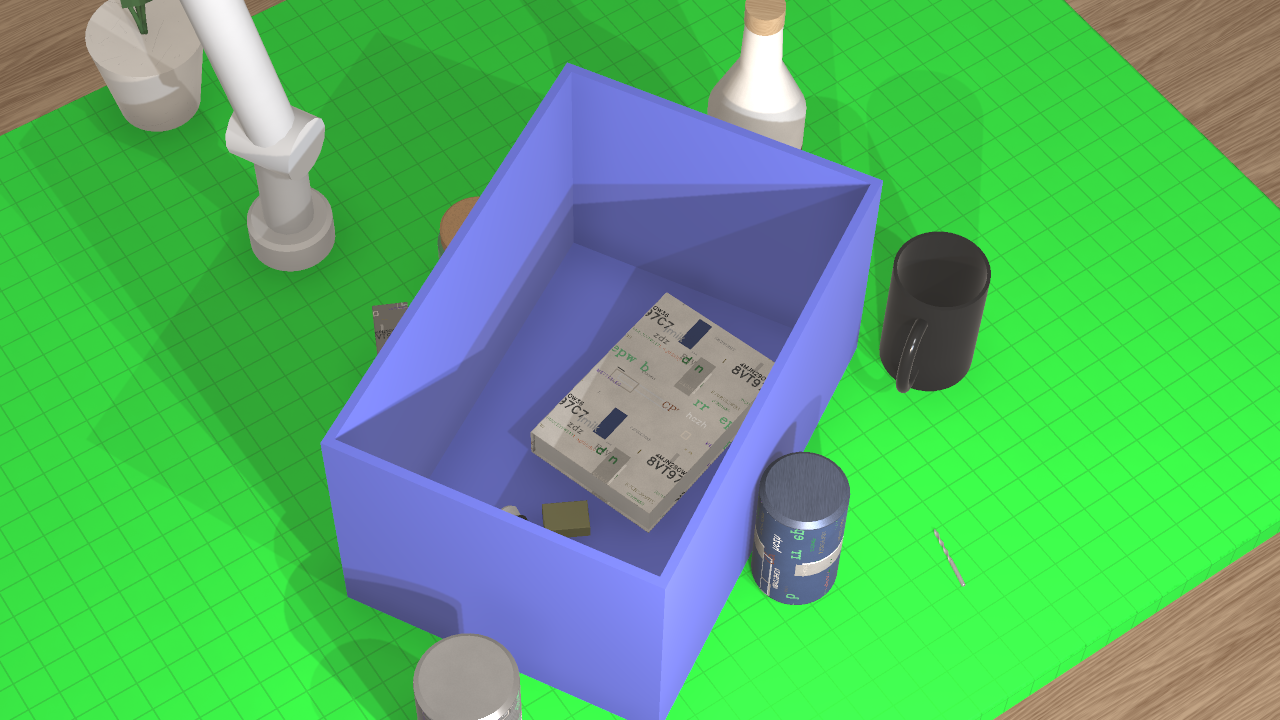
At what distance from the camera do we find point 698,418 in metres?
1.91

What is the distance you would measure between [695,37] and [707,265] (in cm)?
28.5

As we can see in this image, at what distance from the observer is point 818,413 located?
75.99 inches

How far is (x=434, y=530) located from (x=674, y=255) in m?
0.39

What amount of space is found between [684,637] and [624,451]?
0.648ft

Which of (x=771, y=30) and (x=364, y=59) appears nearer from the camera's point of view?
(x=771, y=30)

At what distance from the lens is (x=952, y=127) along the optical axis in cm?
211.8

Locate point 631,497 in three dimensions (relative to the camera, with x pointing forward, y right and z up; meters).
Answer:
(1.868, -0.006, -0.105)

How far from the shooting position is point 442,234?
6.328ft

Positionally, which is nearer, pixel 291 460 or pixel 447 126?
pixel 291 460

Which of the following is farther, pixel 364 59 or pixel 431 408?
pixel 364 59

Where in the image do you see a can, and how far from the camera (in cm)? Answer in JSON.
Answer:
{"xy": [799, 527], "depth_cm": 175.6}

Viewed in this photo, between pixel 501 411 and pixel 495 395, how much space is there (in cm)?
1.6

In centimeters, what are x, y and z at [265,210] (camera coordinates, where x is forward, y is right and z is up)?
(198.5, -30.4, 12.1)

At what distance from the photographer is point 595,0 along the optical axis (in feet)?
7.20

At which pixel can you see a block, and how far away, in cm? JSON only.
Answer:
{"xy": [567, 518], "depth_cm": 187.5}

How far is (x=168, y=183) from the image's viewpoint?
207.1cm

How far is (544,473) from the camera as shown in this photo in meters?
1.91

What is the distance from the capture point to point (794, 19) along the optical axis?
2.19 meters
